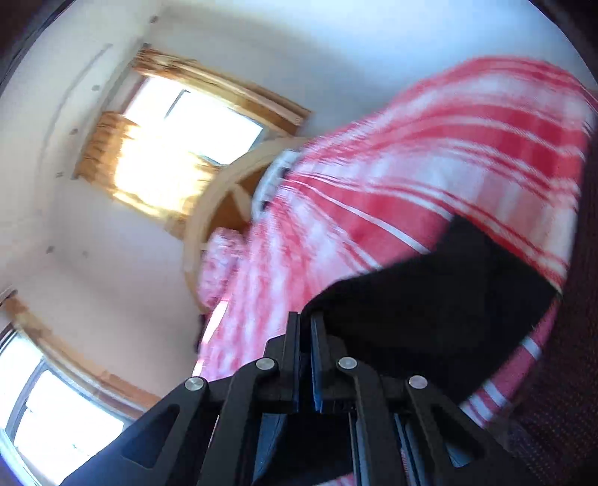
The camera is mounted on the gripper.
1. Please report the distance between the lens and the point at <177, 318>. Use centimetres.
About 218.9 cm.
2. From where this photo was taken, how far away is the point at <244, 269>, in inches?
About 47.8 in.
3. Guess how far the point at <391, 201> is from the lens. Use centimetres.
About 26.3 cm.
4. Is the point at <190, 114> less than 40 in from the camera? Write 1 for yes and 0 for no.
0
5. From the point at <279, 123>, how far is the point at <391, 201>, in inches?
About 70.2 in.
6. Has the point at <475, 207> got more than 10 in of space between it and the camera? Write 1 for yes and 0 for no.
0
